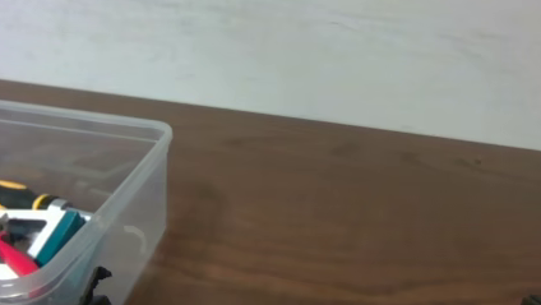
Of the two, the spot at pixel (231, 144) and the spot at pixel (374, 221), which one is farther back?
The spot at pixel (231, 144).

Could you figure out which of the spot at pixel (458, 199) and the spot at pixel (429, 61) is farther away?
The spot at pixel (429, 61).

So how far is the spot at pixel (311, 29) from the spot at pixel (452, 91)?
About 203 millimetres.

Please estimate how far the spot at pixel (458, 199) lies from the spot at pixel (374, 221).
About 118 millimetres.

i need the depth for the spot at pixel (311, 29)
About 537 millimetres.

